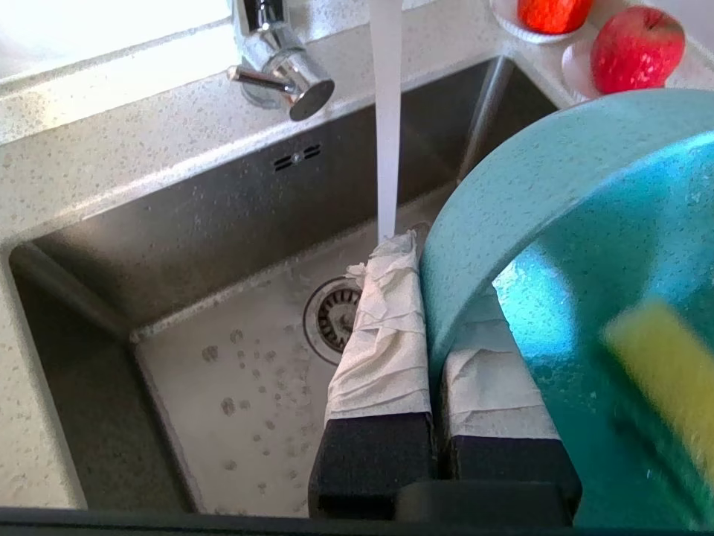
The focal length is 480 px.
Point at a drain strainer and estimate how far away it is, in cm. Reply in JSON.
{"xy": [334, 300], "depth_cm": 60.0}
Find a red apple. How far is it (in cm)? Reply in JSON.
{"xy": [642, 42], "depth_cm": 42.3}
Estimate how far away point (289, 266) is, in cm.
61.3
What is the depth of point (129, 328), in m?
0.543
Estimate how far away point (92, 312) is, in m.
0.474
